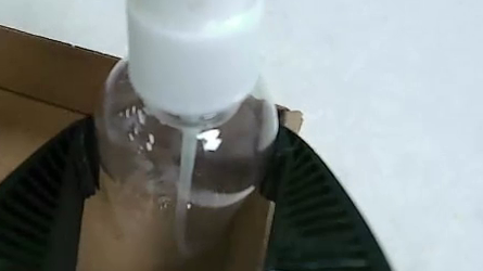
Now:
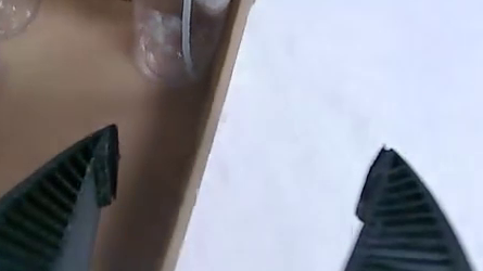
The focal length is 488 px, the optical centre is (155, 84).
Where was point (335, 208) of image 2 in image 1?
out of view
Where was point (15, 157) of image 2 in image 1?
out of view
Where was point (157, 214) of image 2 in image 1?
out of view
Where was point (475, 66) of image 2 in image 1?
out of view
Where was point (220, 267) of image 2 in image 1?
out of view
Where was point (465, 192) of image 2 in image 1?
out of view
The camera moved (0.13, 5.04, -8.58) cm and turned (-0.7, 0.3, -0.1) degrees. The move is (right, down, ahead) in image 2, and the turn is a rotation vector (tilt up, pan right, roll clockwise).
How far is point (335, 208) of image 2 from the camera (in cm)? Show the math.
In image 1: out of view, so can't triangulate
Depth by eye ≈ 23.9 cm
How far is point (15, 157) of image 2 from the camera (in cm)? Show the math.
In image 1: out of view, so can't triangulate
Depth by eye ≈ 24.2 cm
